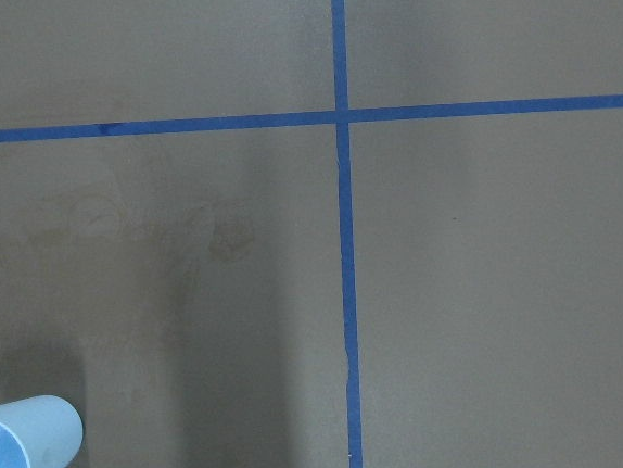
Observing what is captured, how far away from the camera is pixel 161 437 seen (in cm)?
39.5

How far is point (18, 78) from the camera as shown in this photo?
0.408 metres

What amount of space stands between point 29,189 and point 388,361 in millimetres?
315

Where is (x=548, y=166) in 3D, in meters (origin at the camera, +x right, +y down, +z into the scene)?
(0.182, -0.052, 0.380)

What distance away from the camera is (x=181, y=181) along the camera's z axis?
0.398 meters

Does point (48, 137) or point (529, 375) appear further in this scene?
point (48, 137)

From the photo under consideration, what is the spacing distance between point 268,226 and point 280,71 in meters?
0.123

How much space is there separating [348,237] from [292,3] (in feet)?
0.623

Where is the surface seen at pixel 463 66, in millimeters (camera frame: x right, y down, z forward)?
(118, -130, 386)

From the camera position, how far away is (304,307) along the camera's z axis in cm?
38.9

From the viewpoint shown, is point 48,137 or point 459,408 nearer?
point 459,408

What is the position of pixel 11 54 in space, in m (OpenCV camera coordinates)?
(-0.243, -0.145, 0.409)

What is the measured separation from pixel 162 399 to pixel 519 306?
28.6cm

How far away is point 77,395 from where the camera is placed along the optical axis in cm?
40.0

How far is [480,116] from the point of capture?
15.13 inches

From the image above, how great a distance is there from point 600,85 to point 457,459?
0.307m

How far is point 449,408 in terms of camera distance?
1.249 ft

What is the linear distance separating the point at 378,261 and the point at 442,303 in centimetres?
5.9

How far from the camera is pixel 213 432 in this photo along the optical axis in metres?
0.392

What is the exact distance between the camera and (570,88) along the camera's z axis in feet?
1.248
